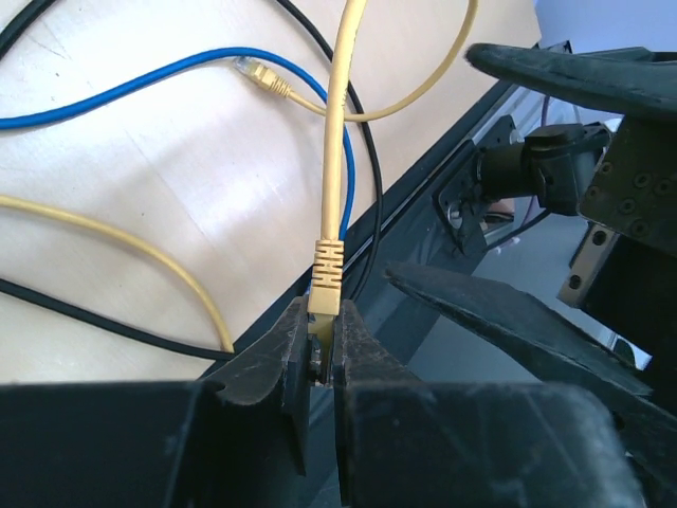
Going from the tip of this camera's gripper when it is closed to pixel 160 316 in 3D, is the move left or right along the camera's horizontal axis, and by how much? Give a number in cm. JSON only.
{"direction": "left", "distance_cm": 11.3}

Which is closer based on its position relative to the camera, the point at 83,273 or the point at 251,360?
the point at 251,360

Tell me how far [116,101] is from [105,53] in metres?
0.028

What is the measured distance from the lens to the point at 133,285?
0.259m

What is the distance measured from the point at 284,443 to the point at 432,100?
441 mm

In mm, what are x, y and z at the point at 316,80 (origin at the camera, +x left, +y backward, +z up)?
(19, -317, 138)

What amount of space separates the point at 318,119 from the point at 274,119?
4.4 cm

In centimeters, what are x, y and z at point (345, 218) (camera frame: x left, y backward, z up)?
(-0.3, -35.9, 3.6)

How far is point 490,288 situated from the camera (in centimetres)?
15.6

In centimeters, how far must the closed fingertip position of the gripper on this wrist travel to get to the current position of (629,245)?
12.1

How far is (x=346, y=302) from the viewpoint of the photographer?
0.446 feet

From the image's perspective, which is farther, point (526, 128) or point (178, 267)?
point (526, 128)

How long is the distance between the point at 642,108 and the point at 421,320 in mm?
351

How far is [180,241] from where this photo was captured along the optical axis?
27.7 cm

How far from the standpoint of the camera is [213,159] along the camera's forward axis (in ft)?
0.950

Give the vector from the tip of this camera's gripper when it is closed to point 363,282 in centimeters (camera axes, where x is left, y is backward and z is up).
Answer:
(-2.5, -22.4, -0.4)

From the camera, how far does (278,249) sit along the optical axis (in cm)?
32.7

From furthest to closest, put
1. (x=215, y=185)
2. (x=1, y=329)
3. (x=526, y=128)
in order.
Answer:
(x=526, y=128) → (x=215, y=185) → (x=1, y=329)

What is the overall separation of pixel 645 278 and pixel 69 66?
0.997ft

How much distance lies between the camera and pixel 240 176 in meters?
0.304

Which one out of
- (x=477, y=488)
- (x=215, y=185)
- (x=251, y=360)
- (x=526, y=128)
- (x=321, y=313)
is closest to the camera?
(x=477, y=488)

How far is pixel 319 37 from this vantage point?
0.332m

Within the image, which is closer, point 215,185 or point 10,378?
point 10,378

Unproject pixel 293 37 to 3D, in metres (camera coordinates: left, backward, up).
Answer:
(0.038, -0.329, 0.178)

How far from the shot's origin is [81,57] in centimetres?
23.7

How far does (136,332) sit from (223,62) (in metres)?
0.194

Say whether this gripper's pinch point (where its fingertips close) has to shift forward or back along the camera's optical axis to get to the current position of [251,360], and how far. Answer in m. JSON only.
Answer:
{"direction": "back", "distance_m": 0.061}
